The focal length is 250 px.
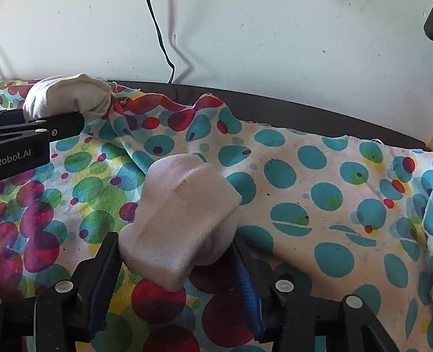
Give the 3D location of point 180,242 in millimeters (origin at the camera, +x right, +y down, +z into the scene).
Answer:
(-13, 25, 90)

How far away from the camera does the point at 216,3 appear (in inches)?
7.35

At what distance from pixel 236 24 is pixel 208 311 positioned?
22.5cm

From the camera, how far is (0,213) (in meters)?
0.14

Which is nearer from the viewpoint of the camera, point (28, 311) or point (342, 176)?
point (28, 311)

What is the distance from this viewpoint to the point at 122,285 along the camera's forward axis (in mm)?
117

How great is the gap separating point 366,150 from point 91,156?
0.751ft

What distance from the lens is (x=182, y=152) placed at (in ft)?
0.60

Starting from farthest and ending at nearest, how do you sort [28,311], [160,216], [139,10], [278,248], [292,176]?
[139,10] → [292,176] → [278,248] → [160,216] → [28,311]

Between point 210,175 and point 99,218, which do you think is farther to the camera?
point 99,218

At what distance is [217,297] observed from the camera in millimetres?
116

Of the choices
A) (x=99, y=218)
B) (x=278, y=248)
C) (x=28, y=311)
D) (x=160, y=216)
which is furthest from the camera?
(x=99, y=218)

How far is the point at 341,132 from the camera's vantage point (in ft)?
0.68

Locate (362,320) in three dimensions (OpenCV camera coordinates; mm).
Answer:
(49, 45, 60)

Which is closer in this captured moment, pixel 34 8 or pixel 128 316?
pixel 128 316

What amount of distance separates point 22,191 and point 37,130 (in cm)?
8.9

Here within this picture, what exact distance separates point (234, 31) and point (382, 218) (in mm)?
198

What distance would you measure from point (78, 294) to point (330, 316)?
0.278ft

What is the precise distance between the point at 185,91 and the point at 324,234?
19.4 centimetres

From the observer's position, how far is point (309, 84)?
0.22 meters

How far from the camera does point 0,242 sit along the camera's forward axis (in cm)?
12.4

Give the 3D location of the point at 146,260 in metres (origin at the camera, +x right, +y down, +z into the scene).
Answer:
(-0.027, 0.033, 0.091)

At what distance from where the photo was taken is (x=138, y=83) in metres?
0.26
